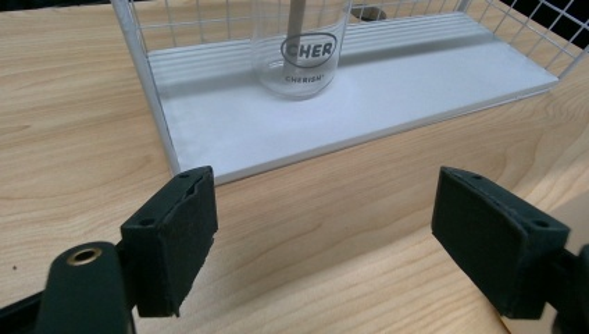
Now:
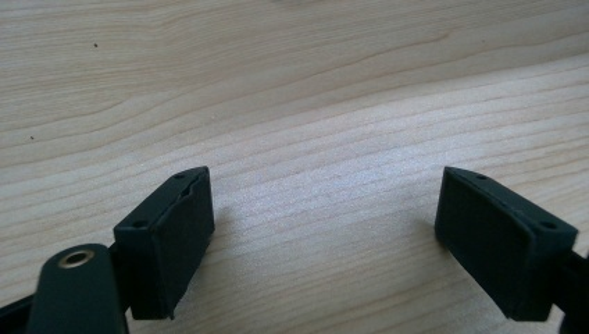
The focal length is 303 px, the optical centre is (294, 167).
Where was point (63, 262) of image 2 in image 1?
on the gripper
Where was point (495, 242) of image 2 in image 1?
on the gripper
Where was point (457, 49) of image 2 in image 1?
[328, 238]
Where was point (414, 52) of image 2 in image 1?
[296, 245]
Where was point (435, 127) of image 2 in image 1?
[310, 321]
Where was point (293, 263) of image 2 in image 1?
out of view
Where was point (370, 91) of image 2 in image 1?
[261, 290]
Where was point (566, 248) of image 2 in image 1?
on the gripper
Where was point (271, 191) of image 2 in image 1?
out of view
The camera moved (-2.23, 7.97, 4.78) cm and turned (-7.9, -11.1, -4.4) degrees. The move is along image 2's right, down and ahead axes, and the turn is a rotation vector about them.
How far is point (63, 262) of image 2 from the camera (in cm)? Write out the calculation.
Same point in image 1: it moves with the camera, so can't triangulate
Estimated depth ≈ 5.5 cm
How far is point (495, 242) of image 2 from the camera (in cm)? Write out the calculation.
Same point in image 1: it moves with the camera, so can't triangulate
Estimated depth ≈ 6.8 cm
